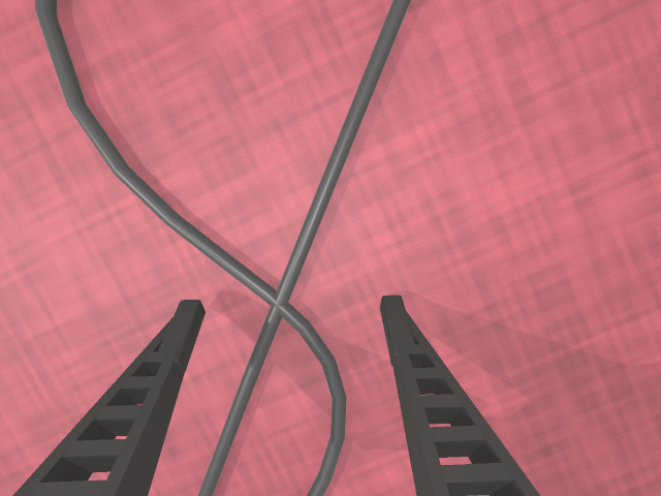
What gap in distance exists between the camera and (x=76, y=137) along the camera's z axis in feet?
0.36

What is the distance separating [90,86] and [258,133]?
0.208ft

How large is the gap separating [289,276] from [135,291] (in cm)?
6.1

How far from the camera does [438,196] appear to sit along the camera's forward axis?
0.351 ft

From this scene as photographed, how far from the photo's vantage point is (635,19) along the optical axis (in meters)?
0.10

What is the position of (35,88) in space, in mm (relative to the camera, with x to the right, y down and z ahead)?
(-107, -58, 108)

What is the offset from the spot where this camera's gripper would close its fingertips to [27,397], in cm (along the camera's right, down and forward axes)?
(-10.9, 4.0, 1.2)

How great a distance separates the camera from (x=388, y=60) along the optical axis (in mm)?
103

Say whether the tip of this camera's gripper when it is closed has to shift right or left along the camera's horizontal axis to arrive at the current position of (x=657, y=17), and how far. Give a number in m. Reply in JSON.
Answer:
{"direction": "right", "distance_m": 0.122}

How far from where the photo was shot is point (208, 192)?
0.11 metres

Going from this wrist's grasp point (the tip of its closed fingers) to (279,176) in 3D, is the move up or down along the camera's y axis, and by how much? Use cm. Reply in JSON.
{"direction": "up", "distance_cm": 4.6}

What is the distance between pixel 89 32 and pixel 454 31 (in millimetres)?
128

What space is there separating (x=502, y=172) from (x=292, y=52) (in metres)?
0.09

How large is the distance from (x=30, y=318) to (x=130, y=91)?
96 mm

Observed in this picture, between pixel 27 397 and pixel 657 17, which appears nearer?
pixel 657 17

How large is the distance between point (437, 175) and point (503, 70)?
1.62 inches

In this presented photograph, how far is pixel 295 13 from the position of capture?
0.10 meters

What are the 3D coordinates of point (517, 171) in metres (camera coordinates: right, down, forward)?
(0.066, -0.027, 0.105)

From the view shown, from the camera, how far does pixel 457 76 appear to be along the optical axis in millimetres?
103

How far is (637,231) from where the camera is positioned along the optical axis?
0.348 ft

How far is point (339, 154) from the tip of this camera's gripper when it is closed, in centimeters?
5.5

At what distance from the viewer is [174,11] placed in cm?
10.4

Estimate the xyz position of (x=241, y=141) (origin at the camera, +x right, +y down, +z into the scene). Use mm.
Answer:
(-32, -39, 108)
